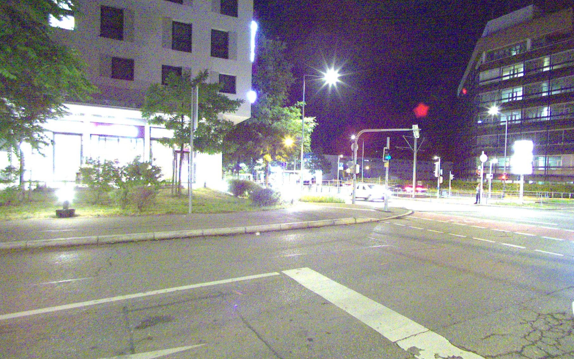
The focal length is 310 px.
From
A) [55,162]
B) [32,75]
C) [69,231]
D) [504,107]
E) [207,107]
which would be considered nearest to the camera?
[69,231]

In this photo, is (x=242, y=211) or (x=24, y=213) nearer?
(x=24, y=213)

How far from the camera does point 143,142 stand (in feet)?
63.7

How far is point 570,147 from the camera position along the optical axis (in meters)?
47.2

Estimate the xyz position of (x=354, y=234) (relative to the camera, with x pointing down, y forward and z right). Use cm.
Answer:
(135, 801, 174)

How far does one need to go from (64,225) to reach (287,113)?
25847 mm

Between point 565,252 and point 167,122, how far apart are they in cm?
1325

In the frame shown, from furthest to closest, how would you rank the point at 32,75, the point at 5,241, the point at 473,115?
the point at 473,115 → the point at 32,75 → the point at 5,241

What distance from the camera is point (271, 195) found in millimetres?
12541

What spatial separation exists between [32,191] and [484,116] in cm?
6628

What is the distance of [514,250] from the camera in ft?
22.0

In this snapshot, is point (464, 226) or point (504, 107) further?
point (504, 107)

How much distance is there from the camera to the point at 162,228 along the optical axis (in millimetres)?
7172

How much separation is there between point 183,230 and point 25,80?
24.6 ft

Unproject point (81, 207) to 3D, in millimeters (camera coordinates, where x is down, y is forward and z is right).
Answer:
(805, 9214, -6105)

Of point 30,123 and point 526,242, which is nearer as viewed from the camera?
point 526,242

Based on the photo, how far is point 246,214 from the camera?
9.62 m

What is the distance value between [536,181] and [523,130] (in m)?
10.3

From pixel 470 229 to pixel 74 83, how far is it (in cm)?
1177

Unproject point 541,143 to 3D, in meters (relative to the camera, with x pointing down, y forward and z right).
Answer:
(-5.54, 50.23, 40.94)

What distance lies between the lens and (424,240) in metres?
7.53

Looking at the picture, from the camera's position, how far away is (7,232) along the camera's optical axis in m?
6.05

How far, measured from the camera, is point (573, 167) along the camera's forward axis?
4689cm
